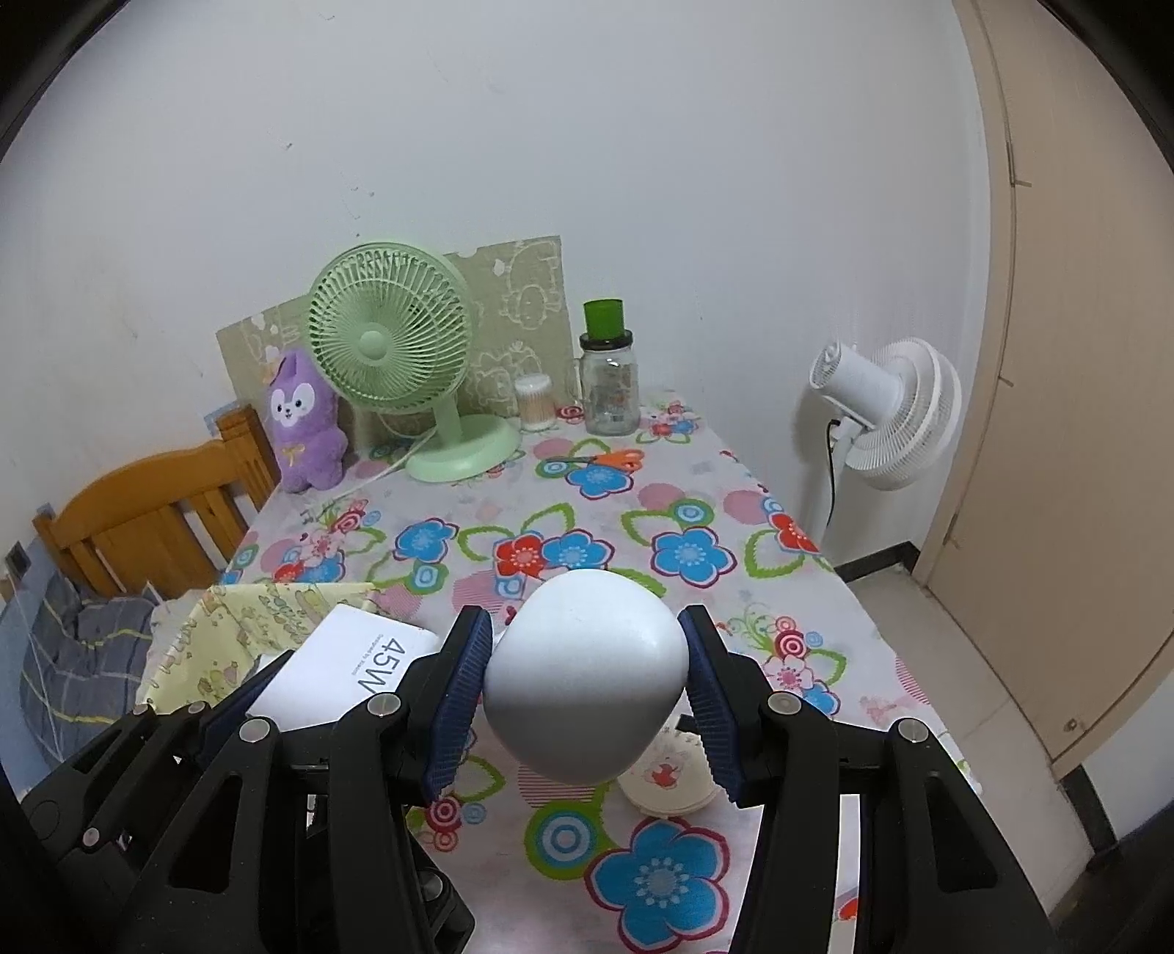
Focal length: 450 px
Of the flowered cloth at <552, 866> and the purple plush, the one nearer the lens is the flowered cloth.
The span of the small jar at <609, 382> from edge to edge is 7.7 cm.
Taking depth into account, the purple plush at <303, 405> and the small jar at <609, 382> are 45.1 cm apart.
